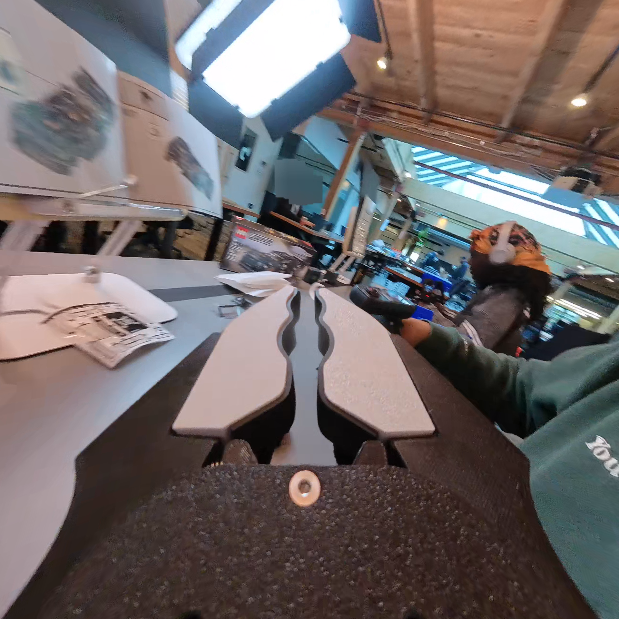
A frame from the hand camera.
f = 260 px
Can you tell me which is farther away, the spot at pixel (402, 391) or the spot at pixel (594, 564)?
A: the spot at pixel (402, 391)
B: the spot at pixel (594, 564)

B

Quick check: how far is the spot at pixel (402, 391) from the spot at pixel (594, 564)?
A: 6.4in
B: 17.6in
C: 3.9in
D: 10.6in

D

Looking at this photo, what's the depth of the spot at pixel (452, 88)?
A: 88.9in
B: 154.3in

B

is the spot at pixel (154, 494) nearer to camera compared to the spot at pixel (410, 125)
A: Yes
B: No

A

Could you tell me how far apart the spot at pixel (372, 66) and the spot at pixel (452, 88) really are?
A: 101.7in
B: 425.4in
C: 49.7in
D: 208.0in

C

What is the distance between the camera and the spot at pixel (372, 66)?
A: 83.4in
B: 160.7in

B

